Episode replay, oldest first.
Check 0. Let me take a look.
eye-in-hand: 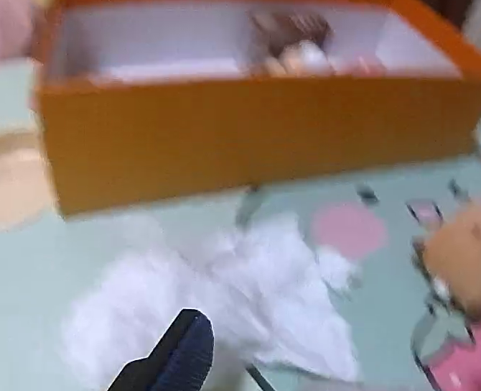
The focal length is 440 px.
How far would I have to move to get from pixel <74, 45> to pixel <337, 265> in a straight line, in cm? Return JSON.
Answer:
{"result_cm": 20.4}
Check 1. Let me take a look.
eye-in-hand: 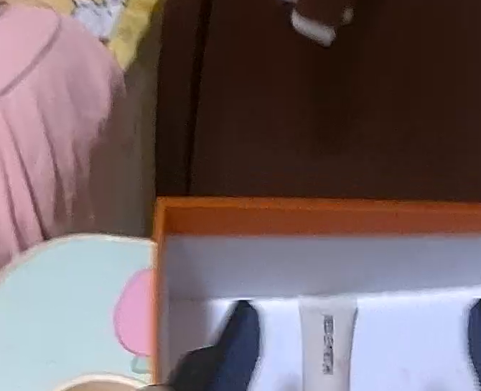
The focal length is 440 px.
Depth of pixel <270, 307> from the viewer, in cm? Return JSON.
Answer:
{"result_cm": 21.1}
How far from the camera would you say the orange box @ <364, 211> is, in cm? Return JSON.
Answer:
{"result_cm": 17.6}
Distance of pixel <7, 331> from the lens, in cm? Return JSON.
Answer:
{"result_cm": 19.3}
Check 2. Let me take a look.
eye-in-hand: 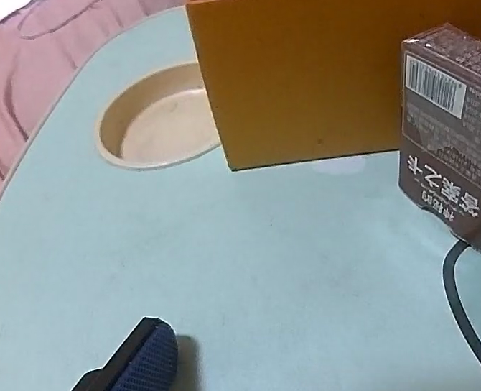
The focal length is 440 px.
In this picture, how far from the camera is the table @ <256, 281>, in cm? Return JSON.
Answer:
{"result_cm": 13.1}
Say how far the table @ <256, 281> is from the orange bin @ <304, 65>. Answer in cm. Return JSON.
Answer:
{"result_cm": 6.6}
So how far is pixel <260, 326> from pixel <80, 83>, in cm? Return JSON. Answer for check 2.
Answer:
{"result_cm": 19.0}
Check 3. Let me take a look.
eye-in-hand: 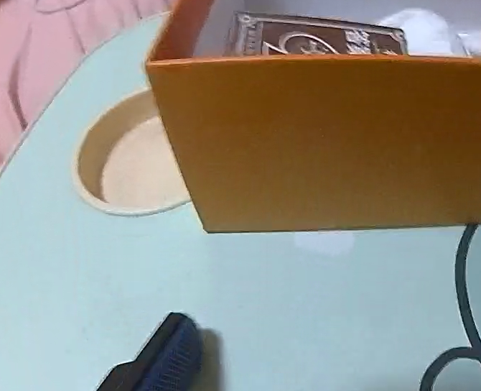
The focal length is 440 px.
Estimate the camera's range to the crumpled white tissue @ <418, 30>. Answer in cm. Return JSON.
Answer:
{"result_cm": 14.6}
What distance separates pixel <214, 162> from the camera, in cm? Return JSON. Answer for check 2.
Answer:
{"result_cm": 17.2}
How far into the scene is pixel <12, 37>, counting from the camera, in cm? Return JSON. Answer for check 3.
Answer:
{"result_cm": 49.0}
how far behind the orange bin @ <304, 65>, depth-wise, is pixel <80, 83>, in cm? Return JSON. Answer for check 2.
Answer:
{"result_cm": 11.7}
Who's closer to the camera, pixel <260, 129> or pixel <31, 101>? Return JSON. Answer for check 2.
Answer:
{"result": "pixel <260, 129>"}
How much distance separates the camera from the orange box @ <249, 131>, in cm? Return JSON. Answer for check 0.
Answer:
{"result_cm": 20.4}
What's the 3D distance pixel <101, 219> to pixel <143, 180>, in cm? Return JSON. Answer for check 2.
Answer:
{"result_cm": 2.3}
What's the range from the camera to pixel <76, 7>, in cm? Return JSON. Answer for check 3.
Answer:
{"result_cm": 47.9}
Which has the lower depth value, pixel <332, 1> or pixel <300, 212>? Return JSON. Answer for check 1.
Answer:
{"result": "pixel <300, 212>"}
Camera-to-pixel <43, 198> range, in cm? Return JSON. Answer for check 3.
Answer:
{"result_cm": 17.7}
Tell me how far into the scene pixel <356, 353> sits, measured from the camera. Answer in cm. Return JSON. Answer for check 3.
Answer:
{"result_cm": 11.4}
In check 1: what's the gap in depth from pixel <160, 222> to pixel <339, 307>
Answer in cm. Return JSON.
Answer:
{"result_cm": 5.3}
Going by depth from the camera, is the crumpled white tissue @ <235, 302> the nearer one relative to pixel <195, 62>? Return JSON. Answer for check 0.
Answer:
{"result": true}
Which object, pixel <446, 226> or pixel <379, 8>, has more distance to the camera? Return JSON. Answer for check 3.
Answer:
{"result": "pixel <379, 8>"}
